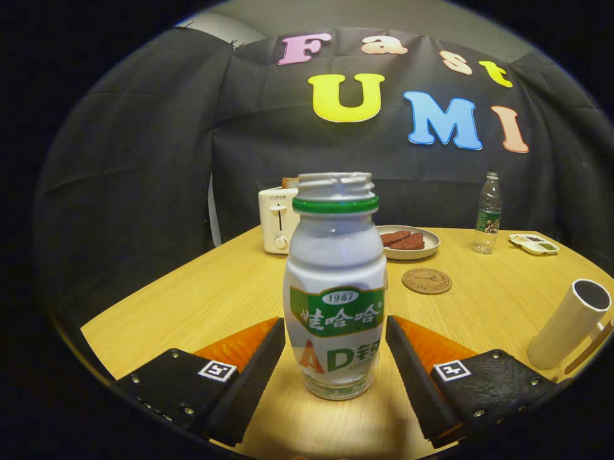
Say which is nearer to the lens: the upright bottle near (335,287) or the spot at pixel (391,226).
upright bottle near (335,287)
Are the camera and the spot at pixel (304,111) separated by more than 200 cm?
no
